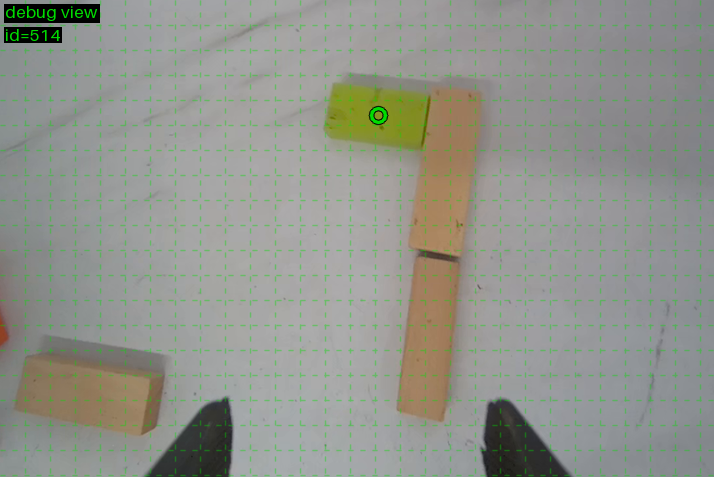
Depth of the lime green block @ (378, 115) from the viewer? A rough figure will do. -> 26 cm
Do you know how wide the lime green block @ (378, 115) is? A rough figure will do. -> 3 cm
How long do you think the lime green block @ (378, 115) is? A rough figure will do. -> 6 cm
